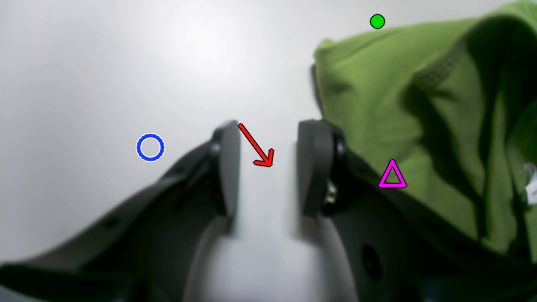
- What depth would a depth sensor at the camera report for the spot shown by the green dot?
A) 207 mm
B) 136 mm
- B
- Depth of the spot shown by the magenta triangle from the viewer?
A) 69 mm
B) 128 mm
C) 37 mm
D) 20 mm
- B
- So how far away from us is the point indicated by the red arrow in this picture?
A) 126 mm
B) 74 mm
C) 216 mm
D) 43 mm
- A
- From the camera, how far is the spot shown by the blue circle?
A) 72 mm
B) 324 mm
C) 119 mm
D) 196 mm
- C
